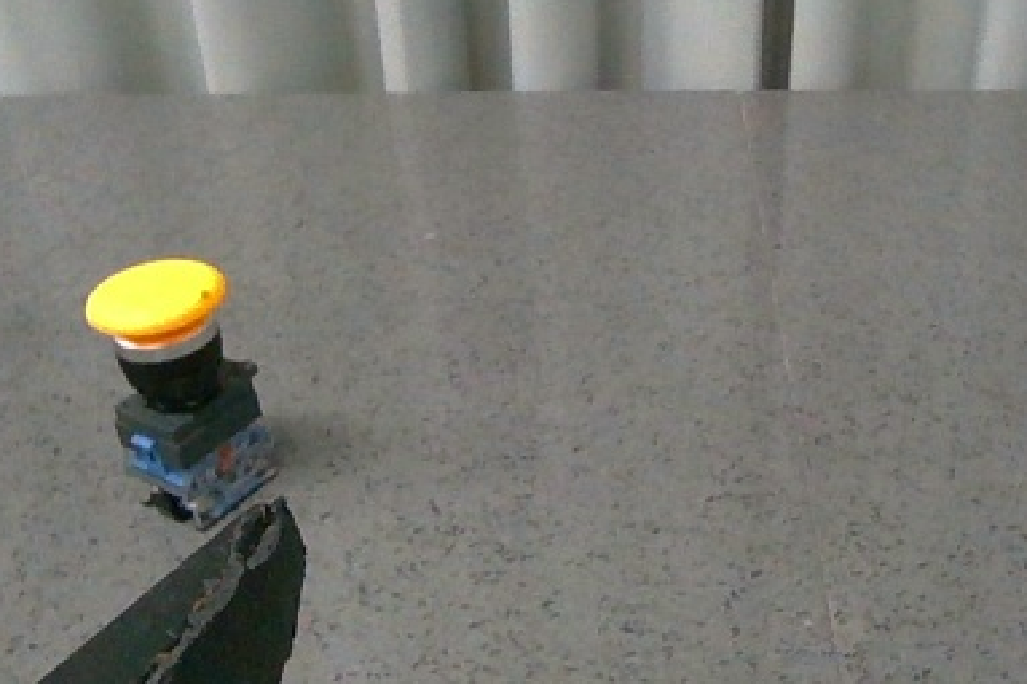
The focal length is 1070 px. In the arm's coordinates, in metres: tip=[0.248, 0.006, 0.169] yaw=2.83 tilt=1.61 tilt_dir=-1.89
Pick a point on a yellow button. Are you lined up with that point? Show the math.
Yellow button: at (162, 301)
Going straight down, the gripper lands: below the picture
Error right in the picture ≈ -0.137 m
Error up in the picture ≈ 0.184 m
Picture right, in the arm's axes = (cos(yaw), sin(yaw)) = (cos(2.83), sin(2.83)) = (-0.952, 0.307)
Picture up, in the arm's axes = (-sin(yaw), cos(yaw)) = (-0.307, -0.952)
Move = error right × picture right + error up × picture up = -0.137 × (-0.952, 0.307) + 0.184 × (-0.307, -0.952) = (0.074, -0.217) m
Goal = tip + move = (0.248, 0.006) + (0.074, -0.217) = (0.322, -0.211) m
Length of the move = √(0.074² + (-0.217)²) = 0.229 m
Lined up (within 0.02 m)? 0.229 ≥ 0.02, so no
